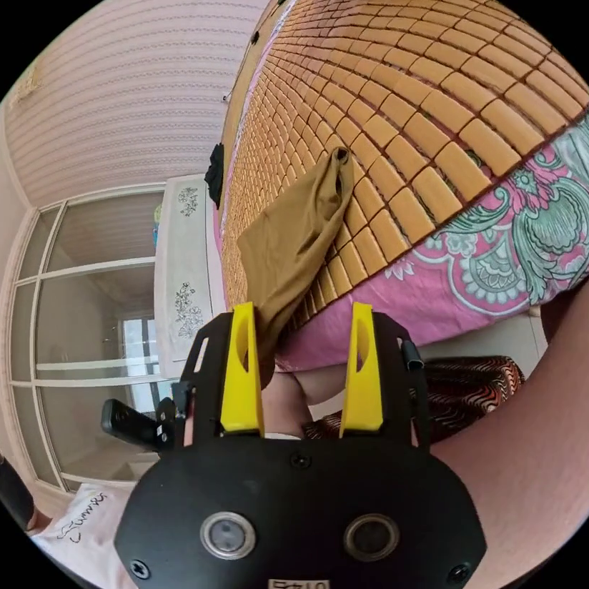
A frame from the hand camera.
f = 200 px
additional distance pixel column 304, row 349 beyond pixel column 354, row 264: 14.2 cm
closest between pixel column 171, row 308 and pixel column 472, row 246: pixel column 472, row 246
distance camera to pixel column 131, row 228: 162.9 cm
